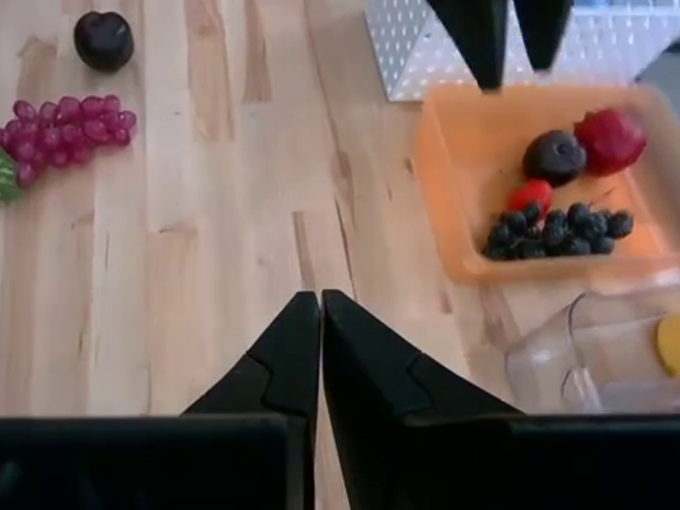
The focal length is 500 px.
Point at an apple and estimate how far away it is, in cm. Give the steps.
Location: (611, 136)
Opposite edges: (601, 110), (622, 168)
Span in the image = √((622 − 601)² + (168 − 110)²) = 62 px
True span ≈ 6.1 cm
Distance from the camera = focal length × true span / span in the image = 500 × 6.1 / 62 = 49.2 cm
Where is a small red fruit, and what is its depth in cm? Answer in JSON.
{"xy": [534, 191], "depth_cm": 46.4}
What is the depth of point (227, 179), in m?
0.470
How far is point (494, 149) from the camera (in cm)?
52.1
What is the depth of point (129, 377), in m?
0.384
